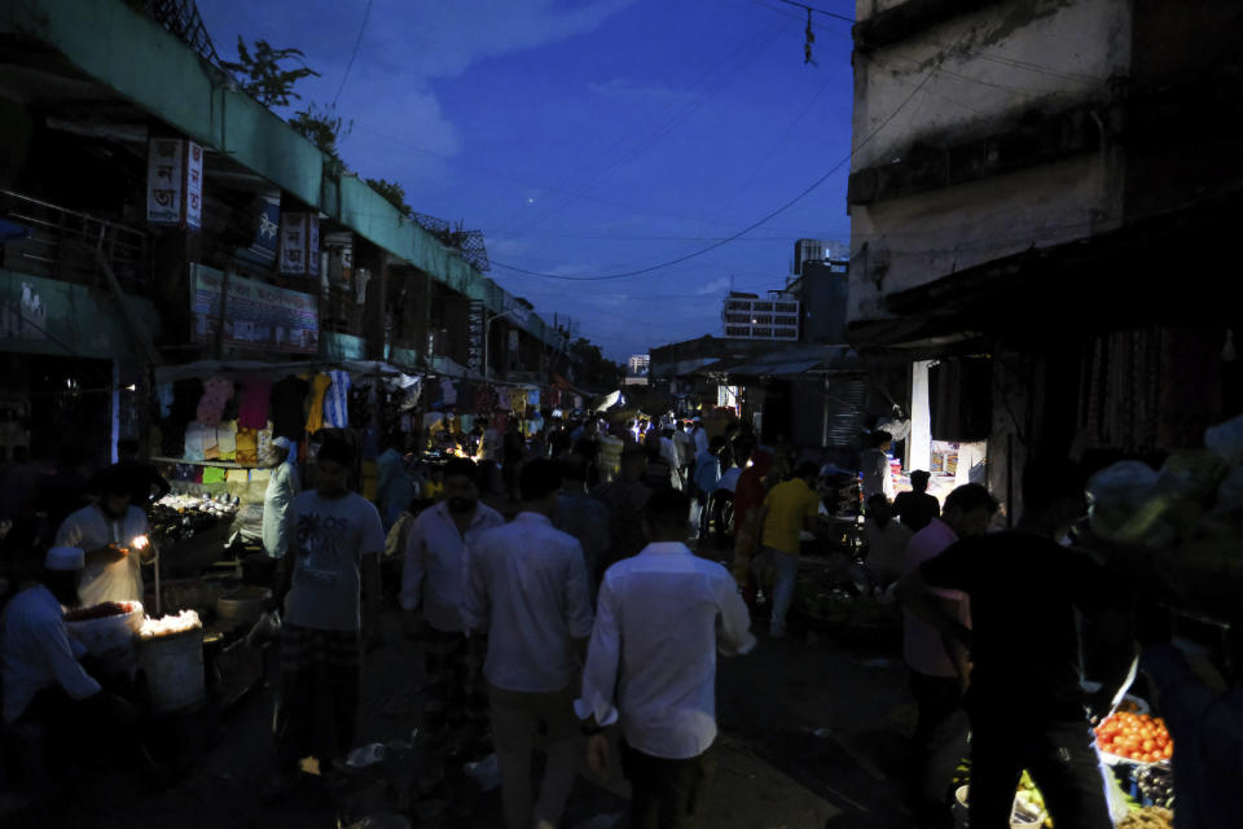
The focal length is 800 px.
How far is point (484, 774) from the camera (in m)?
4.97
